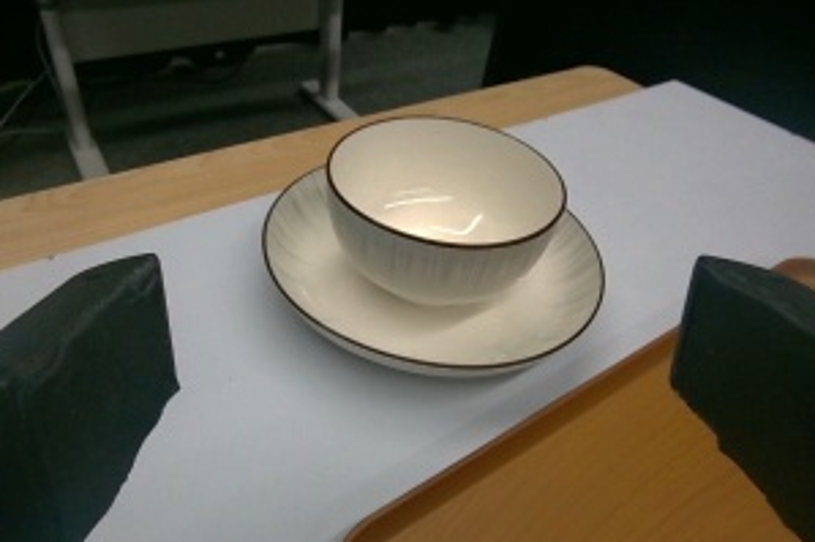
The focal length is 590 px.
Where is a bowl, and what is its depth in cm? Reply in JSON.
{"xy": [445, 194], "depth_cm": 34.6}
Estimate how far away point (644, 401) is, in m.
0.29
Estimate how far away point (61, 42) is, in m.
1.42
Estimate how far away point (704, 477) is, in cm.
25.9
